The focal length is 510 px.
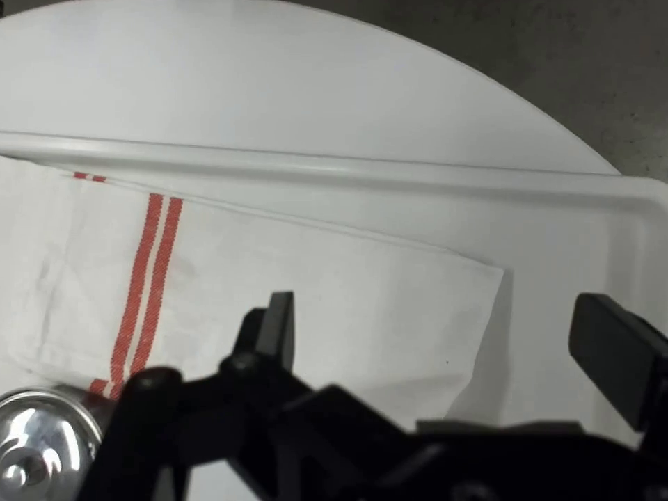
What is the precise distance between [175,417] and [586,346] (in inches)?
4.75

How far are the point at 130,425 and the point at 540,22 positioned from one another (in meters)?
1.167

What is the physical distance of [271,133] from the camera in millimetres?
352

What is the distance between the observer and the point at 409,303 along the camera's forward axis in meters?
0.327

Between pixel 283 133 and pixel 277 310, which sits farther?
pixel 283 133

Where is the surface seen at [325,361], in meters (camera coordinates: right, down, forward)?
(-0.005, 0.073, 0.334)

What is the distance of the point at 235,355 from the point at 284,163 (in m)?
0.222

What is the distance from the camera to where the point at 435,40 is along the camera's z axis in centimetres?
107.8

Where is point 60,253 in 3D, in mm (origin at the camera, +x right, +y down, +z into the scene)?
(-195, 2, 366)

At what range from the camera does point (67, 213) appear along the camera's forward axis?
366mm

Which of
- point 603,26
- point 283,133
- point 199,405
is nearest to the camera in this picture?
point 199,405

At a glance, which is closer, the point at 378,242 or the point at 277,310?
the point at 277,310

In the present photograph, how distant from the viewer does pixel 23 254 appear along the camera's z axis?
0.370 m

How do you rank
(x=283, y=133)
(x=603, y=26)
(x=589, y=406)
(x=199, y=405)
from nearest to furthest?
1. (x=199, y=405)
2. (x=589, y=406)
3. (x=283, y=133)
4. (x=603, y=26)

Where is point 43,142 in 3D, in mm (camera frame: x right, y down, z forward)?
(-206, -77, 363)

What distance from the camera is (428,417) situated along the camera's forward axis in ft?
1.035

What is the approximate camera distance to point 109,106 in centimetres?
37.4

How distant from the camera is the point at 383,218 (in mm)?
334

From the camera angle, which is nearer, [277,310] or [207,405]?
[207,405]

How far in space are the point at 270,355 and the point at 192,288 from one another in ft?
0.803

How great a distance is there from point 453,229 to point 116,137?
0.249 m

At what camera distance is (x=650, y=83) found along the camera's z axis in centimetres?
100.7

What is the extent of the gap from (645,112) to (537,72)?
0.727 feet
